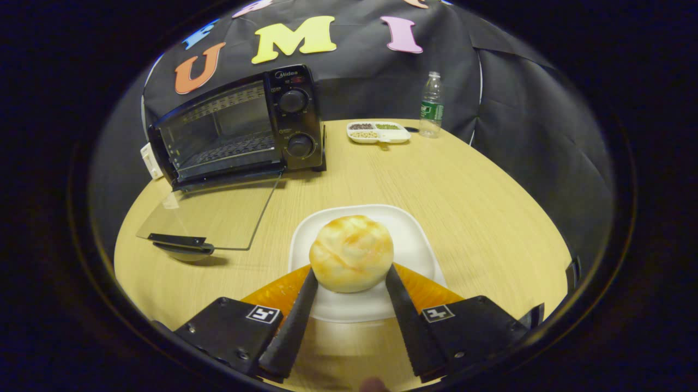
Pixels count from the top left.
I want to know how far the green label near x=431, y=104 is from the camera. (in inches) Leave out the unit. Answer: 13.6
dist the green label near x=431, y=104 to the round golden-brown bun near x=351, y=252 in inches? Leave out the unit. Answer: 17.4
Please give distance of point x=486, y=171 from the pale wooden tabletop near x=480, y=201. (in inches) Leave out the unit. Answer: 5.1
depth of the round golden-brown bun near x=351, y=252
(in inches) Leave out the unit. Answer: 4.6
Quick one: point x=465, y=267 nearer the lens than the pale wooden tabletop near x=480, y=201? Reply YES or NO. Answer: YES
